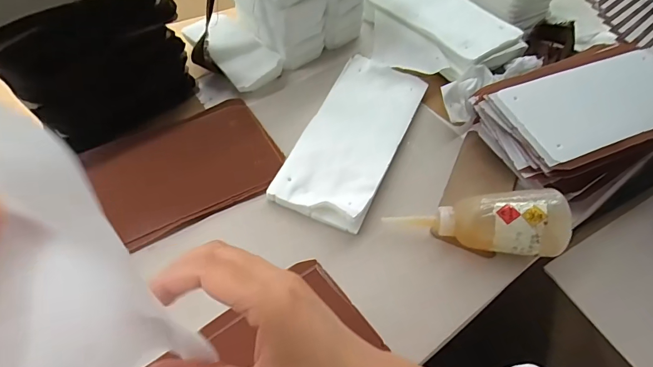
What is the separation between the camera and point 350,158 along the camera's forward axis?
46.8cm

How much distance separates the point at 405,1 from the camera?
580 mm

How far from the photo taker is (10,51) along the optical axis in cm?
37.1

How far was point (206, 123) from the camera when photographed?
1.632 feet

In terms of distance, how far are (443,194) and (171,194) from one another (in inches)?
11.92

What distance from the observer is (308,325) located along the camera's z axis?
0.203 meters

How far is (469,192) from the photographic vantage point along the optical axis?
1.525ft

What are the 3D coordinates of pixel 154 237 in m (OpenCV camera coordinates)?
(-0.174, 0.055, 0.407)

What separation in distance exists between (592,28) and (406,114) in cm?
38.2

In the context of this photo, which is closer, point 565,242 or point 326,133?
point 565,242

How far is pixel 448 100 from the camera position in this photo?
20.09 inches

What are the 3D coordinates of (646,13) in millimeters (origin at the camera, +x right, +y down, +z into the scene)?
(533, -284, 669)

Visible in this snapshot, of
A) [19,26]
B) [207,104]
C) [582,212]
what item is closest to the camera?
[19,26]

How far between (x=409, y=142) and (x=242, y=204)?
8.54 inches

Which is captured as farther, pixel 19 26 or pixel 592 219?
pixel 592 219

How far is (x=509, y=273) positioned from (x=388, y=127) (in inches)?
8.39

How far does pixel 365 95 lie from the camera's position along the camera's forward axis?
52.5 centimetres

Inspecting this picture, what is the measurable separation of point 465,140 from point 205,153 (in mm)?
316

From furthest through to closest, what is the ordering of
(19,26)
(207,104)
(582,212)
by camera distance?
(207,104) > (582,212) > (19,26)

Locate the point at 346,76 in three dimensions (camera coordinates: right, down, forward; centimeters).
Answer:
(2.7, -14.4, 54.1)

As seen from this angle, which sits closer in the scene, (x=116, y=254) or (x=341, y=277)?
(x=116, y=254)

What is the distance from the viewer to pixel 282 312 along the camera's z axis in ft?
0.651

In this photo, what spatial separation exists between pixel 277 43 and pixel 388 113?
0.604 ft
